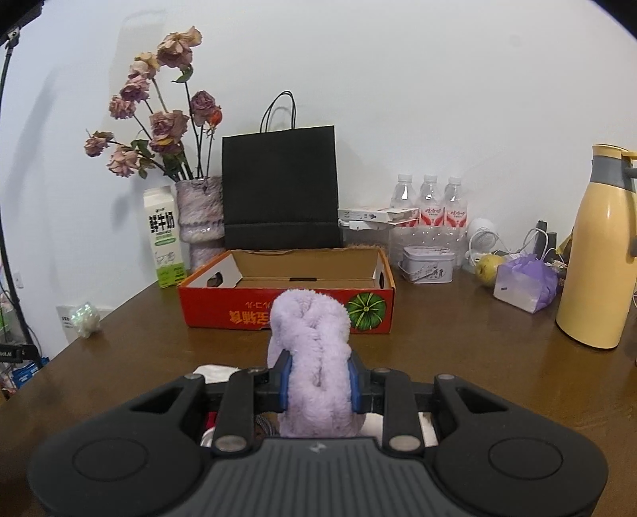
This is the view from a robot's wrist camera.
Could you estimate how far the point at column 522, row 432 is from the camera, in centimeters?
Looks like 5.1 centimeters.
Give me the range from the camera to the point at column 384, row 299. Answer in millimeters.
Maybe 394 millimeters.
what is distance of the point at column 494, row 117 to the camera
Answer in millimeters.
That's 564 millimeters.
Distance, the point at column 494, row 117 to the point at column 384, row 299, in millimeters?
They're about 598 millimeters apart.
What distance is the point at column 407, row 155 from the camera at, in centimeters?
It's 63.5 centimeters away.
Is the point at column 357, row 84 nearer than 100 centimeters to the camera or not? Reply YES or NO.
YES.
